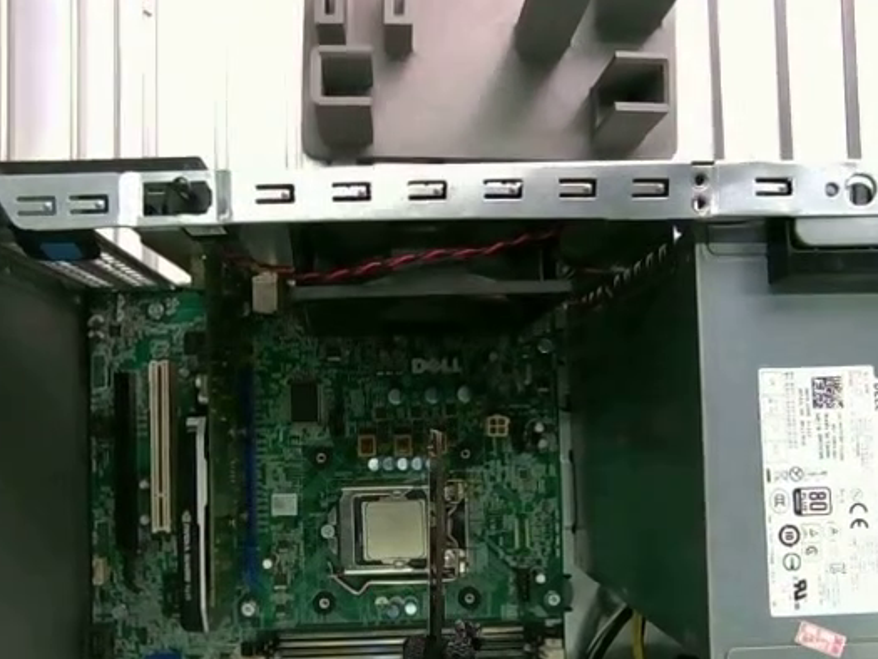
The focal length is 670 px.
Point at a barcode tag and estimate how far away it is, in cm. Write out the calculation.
Location: (825, 415)
Opposite edges: (823, 369), (837, 615)
Apparent size = sqrt((837 - 823)^2 + (615 - 369)^2) = 246 px
True size: about 7.7 cm
Depth = focal length * true size / apparent size = 670 * 7.7 / 246 = 21.0 cm
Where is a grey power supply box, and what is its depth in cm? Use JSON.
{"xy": [721, 377], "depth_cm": 20.8}
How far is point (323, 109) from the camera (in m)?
0.33
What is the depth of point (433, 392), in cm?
34.2
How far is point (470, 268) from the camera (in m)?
0.21
